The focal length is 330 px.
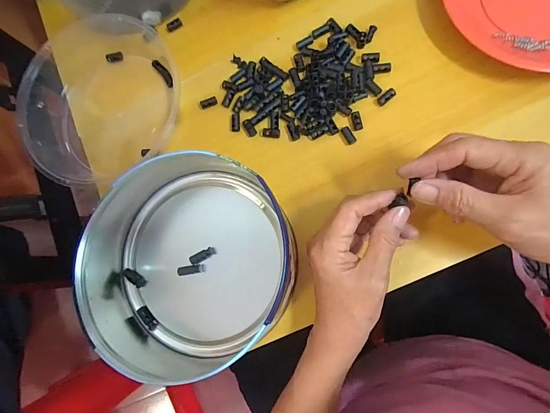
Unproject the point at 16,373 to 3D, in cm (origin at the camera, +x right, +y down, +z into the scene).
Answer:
(-40.0, 25.8, 50.6)

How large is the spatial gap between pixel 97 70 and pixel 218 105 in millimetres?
162

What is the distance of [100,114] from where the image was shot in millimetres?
388

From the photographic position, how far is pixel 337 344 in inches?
10.45

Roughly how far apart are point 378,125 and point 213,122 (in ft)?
0.580

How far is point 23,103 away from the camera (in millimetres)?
361

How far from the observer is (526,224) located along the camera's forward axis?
0.214 metres

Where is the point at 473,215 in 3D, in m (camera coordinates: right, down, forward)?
(0.137, 0.006, 0.225)

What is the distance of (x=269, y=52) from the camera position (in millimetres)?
361

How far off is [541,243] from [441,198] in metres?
0.066

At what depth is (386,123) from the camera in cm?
33.3

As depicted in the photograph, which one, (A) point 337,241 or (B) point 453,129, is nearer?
(A) point 337,241

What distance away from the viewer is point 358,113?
332mm

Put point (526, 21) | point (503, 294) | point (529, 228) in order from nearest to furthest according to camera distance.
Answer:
point (529, 228) < point (526, 21) < point (503, 294)

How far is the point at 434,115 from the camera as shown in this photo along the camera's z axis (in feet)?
1.065

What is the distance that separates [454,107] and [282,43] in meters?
0.192

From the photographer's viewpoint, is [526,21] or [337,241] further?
[526,21]

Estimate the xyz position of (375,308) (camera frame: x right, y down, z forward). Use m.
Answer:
(0.078, 0.079, 0.255)

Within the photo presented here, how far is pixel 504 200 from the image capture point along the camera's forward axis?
21.6 cm

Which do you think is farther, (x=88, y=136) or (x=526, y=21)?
(x=88, y=136)

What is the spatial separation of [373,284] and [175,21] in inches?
14.38

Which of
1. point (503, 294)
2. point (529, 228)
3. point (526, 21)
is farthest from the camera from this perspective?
point (503, 294)

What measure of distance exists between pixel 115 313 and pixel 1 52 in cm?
42.5
